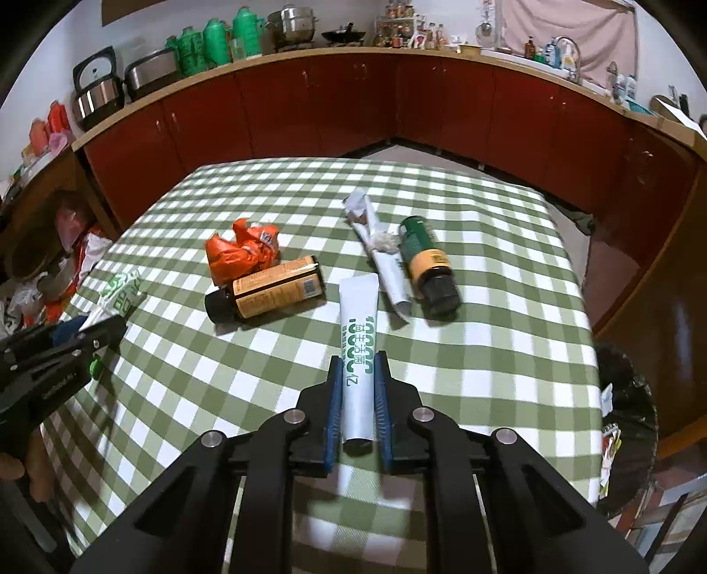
How far are the spot at (319, 304) and the spot at (365, 317) from each other?
[A] 35 mm
[B] 63 mm
[A]
Tell me the distance from the viewpoint to the spot at (127, 261).
[A] 60 mm
[B] 113 mm
[C] 400 mm
[D] 213 mm
[D]
The spot at (414, 436) or the spot at (365, 317), farther from camera?
[A] the spot at (365, 317)
[B] the spot at (414, 436)
[A]
Which would the camera see as farther away: the spot at (484, 477) or the spot at (554, 407)?
[A] the spot at (554, 407)
[B] the spot at (484, 477)
[A]
how far away is the spot at (390, 423) from the camera in this shot
[A] 150 mm
[B] 39 mm
[C] 77 mm
[C]
The spot at (554, 407) from the spot at (390, 423), distance?
[A] 156 mm
[B] 99 mm
[C] 245 mm
[D] 385 mm
[B]
how far away is the spot at (319, 304) from the camera in this shot
[A] 92 mm
[B] 278 mm
[C] 160 mm
[D] 53 mm
[C]
Distance, the spot at (484, 477) to the spot at (127, 261)?
[A] 337 mm
[B] 713 mm
[C] 159 mm
[A]
